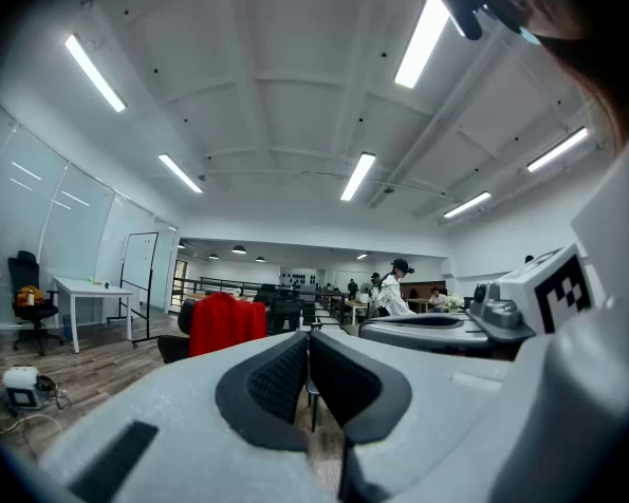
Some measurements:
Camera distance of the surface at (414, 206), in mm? 4358
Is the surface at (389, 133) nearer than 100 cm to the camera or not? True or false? False.
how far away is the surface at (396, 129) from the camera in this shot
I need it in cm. 226.2
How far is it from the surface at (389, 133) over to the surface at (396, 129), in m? 0.156
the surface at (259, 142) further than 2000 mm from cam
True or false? True.
